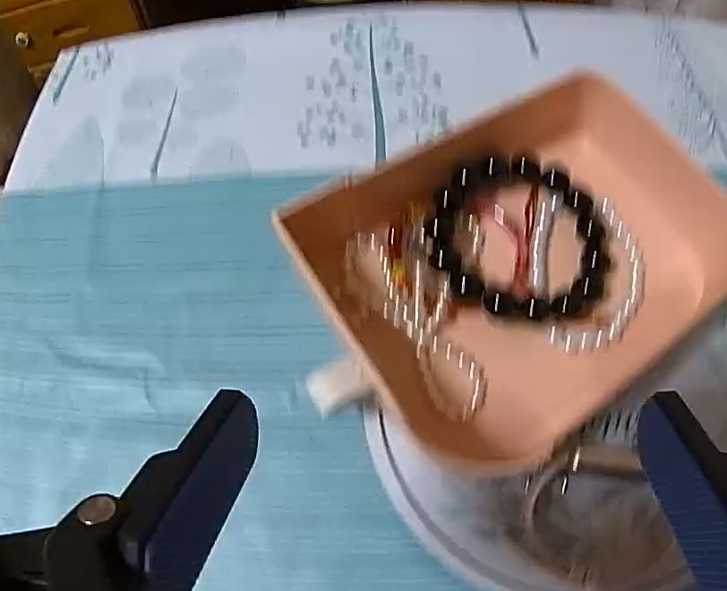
camera-to-peach jewelry tray near [675, 218] distance (centimetres) ... 24
the spot at pixel [231, 130] depth (from camera) (centimetres) ... 30
farther target (the spot at pixel [721, 551], the spot at pixel [627, 477]) ... spot at pixel [627, 477]
